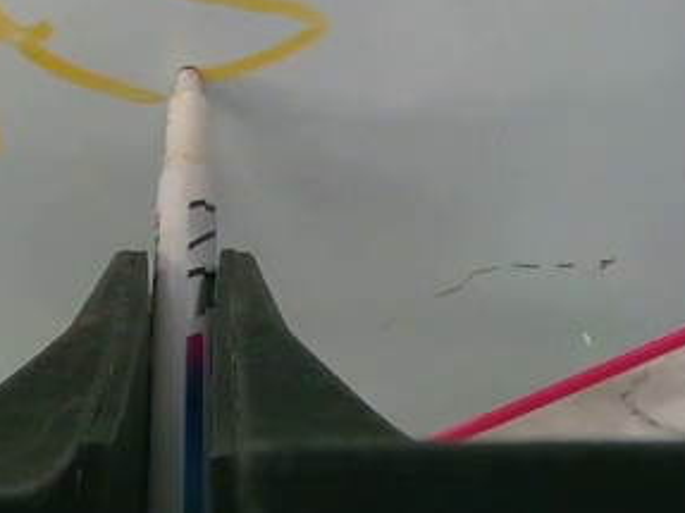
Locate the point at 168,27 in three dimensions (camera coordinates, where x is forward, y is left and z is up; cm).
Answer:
(16.8, 3.2, 4.2)

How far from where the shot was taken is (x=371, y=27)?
0.573 ft

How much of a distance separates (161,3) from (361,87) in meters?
0.043

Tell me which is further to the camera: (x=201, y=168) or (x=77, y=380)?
(x=201, y=168)

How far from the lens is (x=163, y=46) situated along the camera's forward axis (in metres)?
0.171

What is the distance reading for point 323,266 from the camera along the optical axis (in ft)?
0.700

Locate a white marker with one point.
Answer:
(182, 158)

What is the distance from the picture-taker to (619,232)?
0.722 feet

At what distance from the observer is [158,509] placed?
0.346 feet

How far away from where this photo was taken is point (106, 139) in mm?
182

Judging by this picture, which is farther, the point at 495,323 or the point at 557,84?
the point at 495,323

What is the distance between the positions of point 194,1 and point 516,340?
12.1 centimetres

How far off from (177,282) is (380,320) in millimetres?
96

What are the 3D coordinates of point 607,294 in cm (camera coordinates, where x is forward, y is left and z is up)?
(23.3, -6.2, -0.8)

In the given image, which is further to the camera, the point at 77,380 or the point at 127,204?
the point at 127,204

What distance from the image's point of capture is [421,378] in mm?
244

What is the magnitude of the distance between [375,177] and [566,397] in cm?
9.5

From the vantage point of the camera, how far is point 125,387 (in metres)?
0.095
